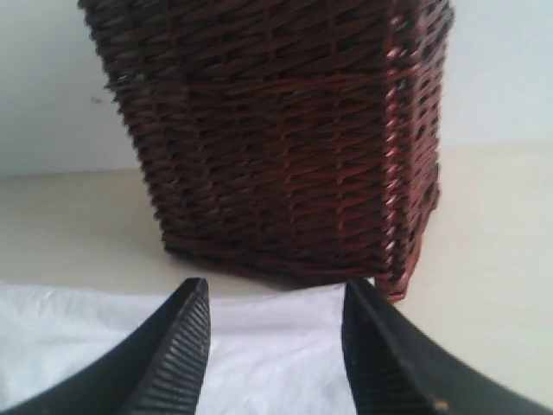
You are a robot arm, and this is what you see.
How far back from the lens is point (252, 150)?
0.362 m
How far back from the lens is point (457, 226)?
0.470 m
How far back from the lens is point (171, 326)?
0.088 m
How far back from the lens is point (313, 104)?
0.317 m
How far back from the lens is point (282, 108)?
0.329 m
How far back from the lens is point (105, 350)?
0.376 m
